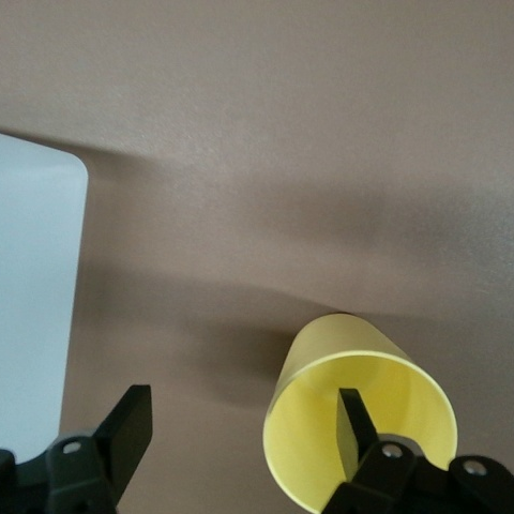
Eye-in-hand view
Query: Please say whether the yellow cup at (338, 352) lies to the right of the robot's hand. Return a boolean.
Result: True
